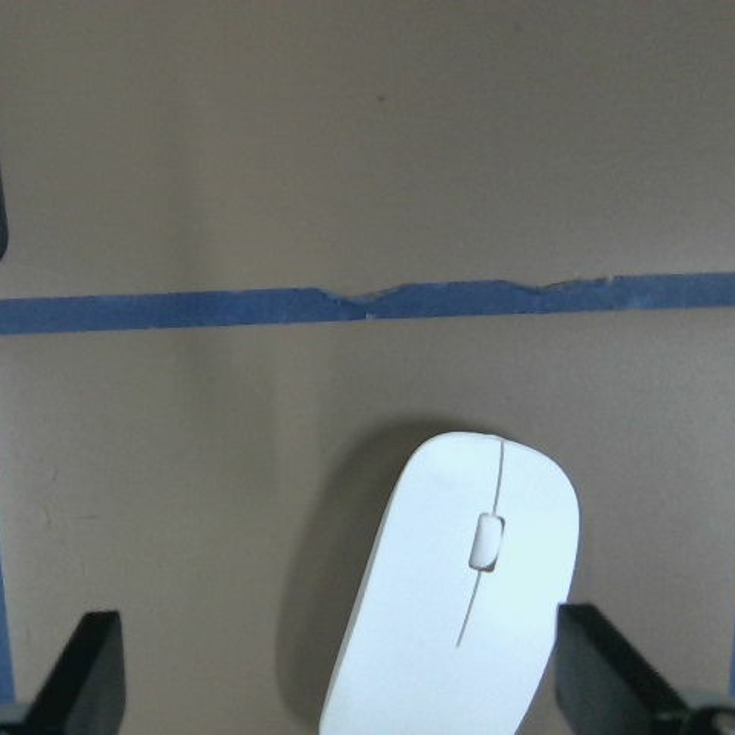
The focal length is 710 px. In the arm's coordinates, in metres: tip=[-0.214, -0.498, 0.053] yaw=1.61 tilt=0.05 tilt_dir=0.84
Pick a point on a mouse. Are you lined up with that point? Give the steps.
Mouse: pixel (447, 643)
Spot straight below the gripper: (316, 539)
Error right in the picture ≈ 0.035 m
Error up in the picture ≈ -0.022 m
Picture right, in the arm's axes = (cos(yaw), sin(yaw)) = (cos(1.61), sin(1.61)) = (-0.039, 0.999)
Picture up, in the arm's axes = (-sin(yaw), cos(yaw)) = (-0.999, -0.039)
Move = error right × picture right + error up × picture up = 0.035 × (-0.039, 0.999) + (-0.022) × (-0.999, -0.039) = (0.021, 0.036) m
New position = tip + move = (-0.214, -0.498) + (0.021, 0.036) = (-0.193, -0.462) m
Length of the move = √(0.021² + 0.036²) = 0.042 m
Lined up (within 0.02 m)? 0.042 ≥ 0.02, so no
